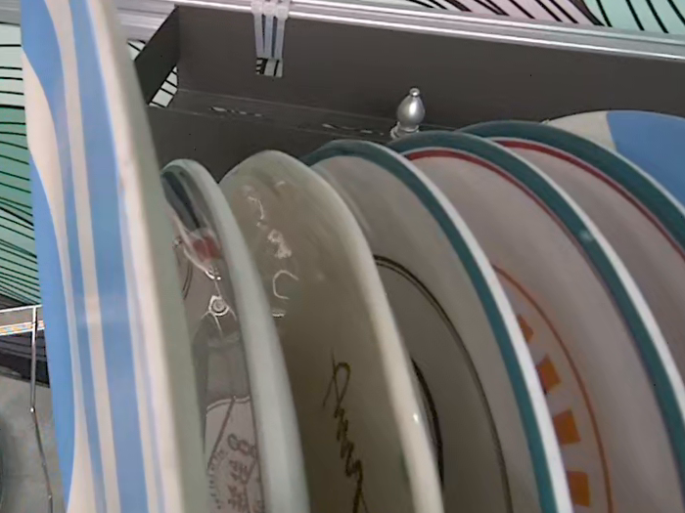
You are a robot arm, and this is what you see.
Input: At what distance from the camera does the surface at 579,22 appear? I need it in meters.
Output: It's roughly 0.429 meters from the lens.
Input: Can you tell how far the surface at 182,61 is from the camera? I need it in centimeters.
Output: Roughly 41.9 centimeters.
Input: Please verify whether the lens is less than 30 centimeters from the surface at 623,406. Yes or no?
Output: Yes
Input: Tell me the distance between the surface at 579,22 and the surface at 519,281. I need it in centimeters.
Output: 31.5 centimeters or so.
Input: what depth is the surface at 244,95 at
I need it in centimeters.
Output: 43.1 centimeters from the camera.
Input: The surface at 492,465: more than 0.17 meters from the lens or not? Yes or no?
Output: No
